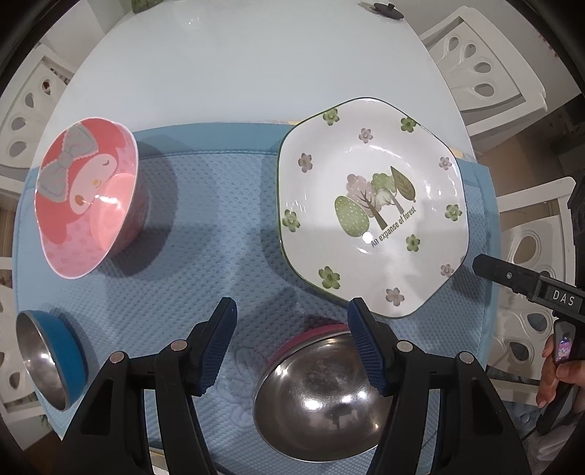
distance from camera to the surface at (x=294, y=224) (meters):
0.16
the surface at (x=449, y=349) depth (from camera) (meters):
0.18
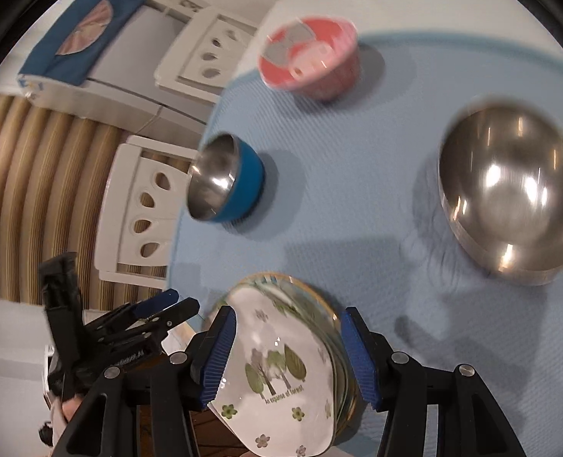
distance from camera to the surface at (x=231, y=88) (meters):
0.41
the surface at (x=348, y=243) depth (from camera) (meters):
0.21
